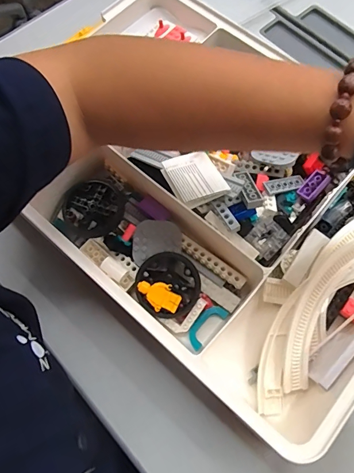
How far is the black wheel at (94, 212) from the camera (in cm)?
37.2
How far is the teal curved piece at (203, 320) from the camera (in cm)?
36.1
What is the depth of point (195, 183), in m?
0.36
